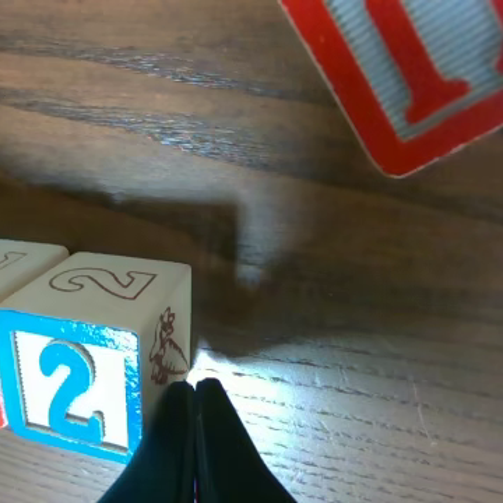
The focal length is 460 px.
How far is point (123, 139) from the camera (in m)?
0.095
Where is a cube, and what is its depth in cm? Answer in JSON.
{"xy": [91, 327], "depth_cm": 7.5}
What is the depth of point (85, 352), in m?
0.077
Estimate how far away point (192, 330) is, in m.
0.105
